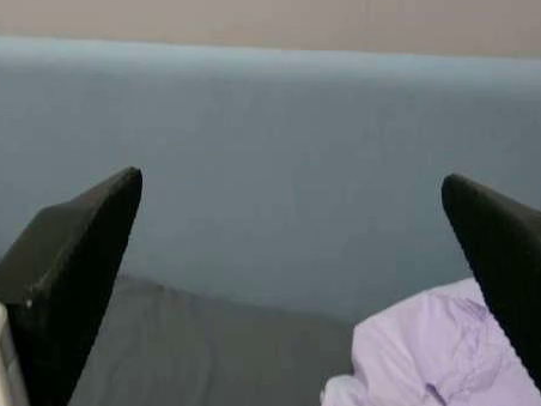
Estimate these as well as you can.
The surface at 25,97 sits 804 mm from the camera.
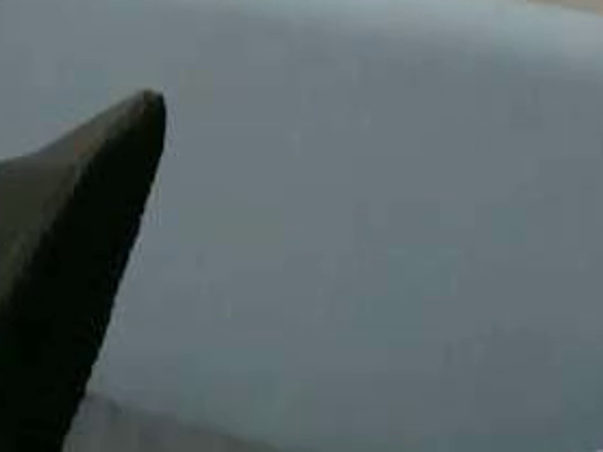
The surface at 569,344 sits 700 mm from the camera.
